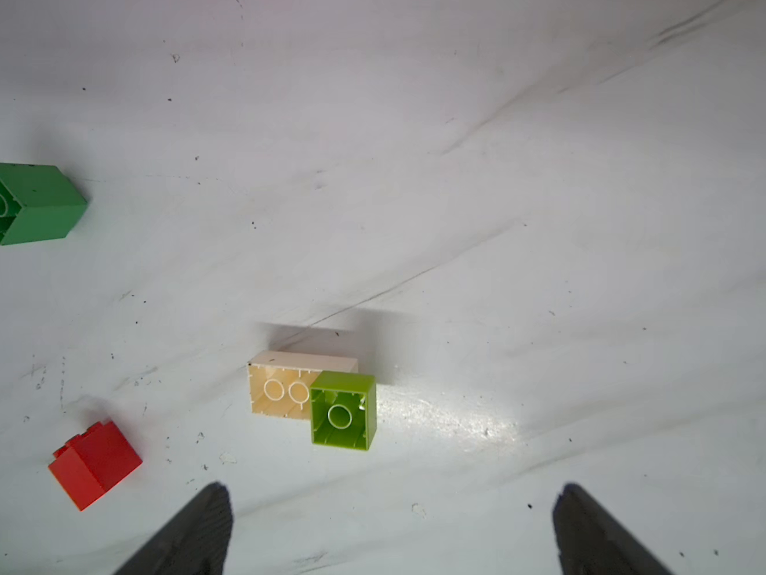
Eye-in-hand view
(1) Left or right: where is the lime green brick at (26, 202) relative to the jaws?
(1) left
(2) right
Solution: 1
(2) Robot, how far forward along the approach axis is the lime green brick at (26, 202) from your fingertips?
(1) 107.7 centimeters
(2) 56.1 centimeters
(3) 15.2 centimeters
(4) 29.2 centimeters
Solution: 3
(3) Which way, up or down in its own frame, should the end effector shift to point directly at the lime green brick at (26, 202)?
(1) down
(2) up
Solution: 2
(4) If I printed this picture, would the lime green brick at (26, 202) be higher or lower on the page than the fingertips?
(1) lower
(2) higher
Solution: 2
